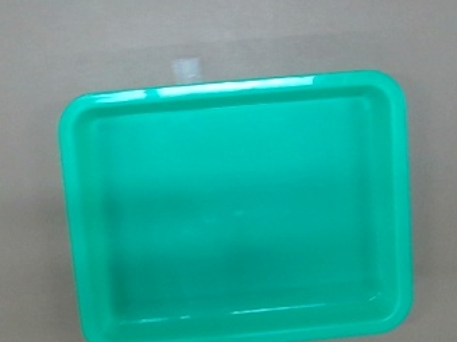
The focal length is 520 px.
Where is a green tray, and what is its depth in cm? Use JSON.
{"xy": [235, 209], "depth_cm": 53.2}
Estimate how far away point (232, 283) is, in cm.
54.0
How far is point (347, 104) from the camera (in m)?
0.523
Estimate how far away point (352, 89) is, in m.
0.505
